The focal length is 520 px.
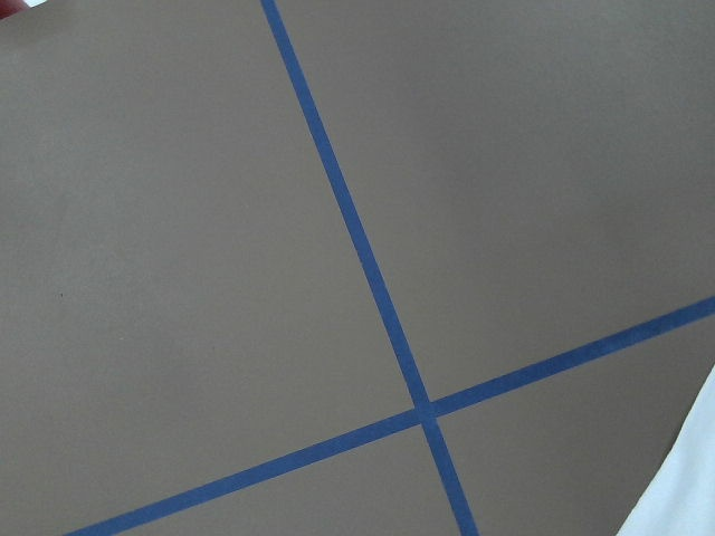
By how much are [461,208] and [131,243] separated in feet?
0.755

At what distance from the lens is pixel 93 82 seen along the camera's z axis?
39.4 centimetres

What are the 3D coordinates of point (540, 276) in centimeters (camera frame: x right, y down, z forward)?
(11.6, 0.3, 33.0)

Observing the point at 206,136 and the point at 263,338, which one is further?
the point at 206,136

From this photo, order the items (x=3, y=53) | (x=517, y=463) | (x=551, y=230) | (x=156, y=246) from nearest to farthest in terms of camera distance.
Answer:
1. (x=517, y=463)
2. (x=551, y=230)
3. (x=156, y=246)
4. (x=3, y=53)

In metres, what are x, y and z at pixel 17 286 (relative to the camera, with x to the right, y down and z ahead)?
(-0.242, 0.011, 0.368)

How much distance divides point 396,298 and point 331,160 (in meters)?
0.107

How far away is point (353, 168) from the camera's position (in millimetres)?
358

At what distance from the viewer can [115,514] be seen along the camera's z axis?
331 mm

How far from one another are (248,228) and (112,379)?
0.136 meters

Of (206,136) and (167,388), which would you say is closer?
(167,388)

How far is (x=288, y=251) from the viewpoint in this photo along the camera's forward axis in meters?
0.351

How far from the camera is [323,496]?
32.0cm

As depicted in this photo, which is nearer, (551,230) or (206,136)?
(551,230)

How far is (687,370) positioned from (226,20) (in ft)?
1.295

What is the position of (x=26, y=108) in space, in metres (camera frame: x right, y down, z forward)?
(-0.254, -0.124, 0.396)

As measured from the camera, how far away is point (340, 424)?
32.6 cm

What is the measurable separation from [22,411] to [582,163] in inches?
16.11

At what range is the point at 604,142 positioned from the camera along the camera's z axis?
342 mm

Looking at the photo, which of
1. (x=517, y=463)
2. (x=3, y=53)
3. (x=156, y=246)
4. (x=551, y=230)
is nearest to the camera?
(x=517, y=463)

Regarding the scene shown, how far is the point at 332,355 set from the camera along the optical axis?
13.19 inches

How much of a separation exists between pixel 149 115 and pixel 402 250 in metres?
0.213

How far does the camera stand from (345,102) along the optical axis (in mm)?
367
